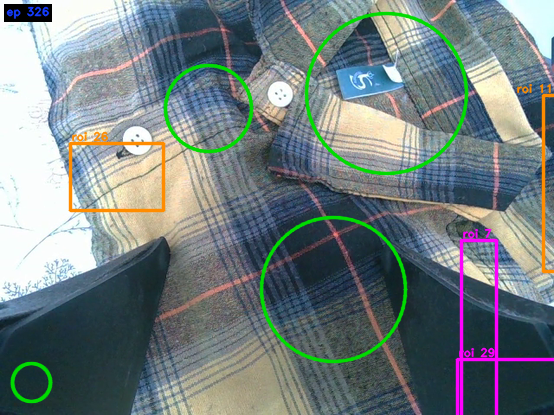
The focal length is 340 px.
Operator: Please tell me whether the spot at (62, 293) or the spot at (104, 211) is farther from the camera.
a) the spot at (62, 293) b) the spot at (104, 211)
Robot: b)
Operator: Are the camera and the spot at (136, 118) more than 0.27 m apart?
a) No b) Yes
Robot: a)
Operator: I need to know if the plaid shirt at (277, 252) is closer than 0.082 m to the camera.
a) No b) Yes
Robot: a)
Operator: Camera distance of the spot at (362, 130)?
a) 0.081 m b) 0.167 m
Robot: b)
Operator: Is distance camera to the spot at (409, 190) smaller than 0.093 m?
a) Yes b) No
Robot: b)
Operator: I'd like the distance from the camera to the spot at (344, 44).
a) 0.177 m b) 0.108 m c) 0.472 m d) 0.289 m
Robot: a)
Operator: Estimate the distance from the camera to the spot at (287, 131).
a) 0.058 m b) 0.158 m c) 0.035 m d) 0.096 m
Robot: b)
